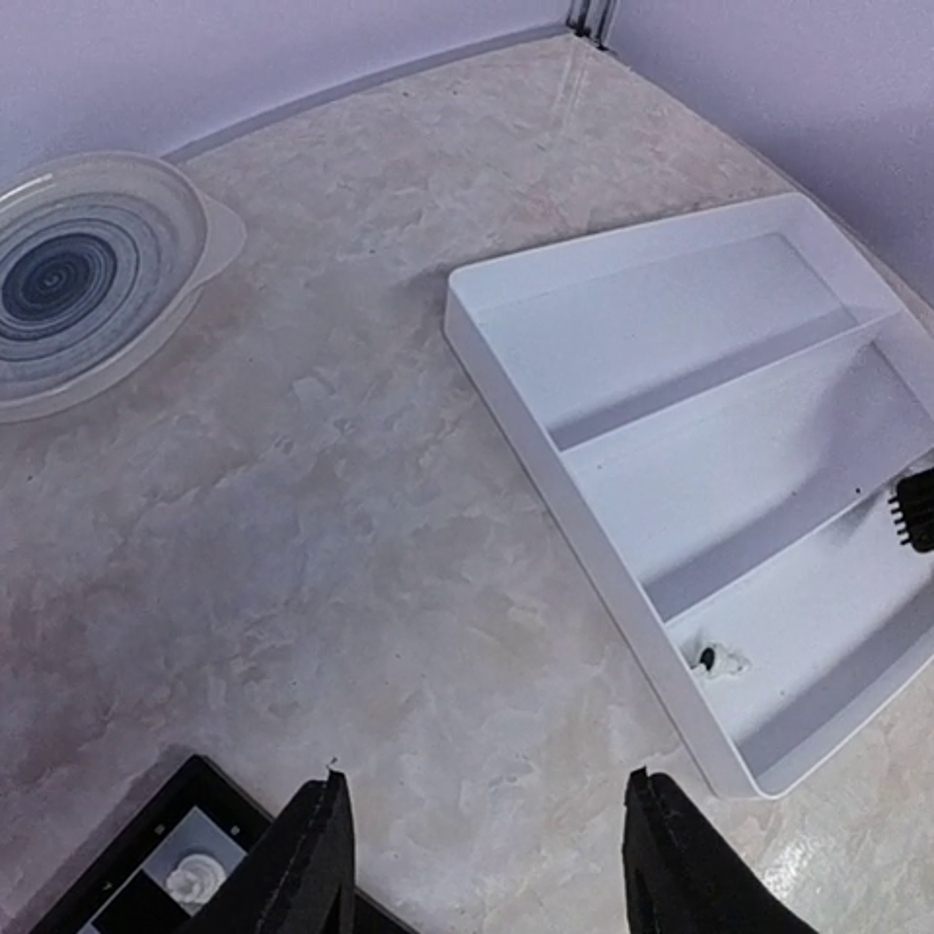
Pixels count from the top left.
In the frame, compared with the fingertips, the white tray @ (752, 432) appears higher.
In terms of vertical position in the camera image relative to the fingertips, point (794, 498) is further up.
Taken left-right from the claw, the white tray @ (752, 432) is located 14.1 centimetres right.
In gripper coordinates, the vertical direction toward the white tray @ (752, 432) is down.
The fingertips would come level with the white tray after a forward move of 24.7 centimetres.
